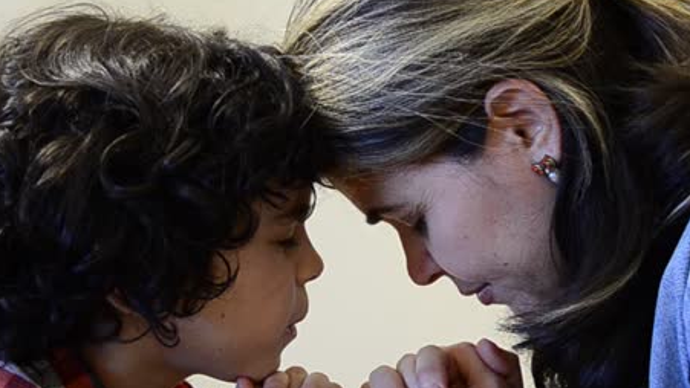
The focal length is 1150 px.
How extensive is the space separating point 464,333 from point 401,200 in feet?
3.02

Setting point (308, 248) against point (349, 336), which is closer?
point (308, 248)

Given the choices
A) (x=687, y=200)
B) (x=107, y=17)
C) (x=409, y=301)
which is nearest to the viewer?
(x=687, y=200)

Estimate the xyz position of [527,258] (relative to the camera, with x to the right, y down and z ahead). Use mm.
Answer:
(146, 52, 909)

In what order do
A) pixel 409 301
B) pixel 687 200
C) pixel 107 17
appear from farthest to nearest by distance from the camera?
1. pixel 409 301
2. pixel 107 17
3. pixel 687 200

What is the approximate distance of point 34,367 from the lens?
0.92 metres

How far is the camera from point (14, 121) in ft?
2.89

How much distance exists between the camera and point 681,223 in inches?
34.0

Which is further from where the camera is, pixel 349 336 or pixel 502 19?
pixel 349 336

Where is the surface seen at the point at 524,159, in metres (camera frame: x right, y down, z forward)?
(0.14, -0.03, 0.88)

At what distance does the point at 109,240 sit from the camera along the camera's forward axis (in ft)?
2.88

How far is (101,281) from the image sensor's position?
89 cm

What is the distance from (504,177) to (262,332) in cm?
25

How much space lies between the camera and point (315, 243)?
177cm

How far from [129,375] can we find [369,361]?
0.83 metres

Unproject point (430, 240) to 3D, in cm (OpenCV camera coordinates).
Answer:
(7, 4, 92)

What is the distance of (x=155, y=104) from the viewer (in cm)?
89

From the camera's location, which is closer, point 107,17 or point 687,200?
point 687,200

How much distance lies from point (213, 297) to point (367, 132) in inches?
7.3

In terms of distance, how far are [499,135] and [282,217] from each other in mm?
209

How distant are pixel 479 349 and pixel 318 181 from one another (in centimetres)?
22

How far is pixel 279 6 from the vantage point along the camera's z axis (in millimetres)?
1713

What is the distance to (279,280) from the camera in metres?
0.97
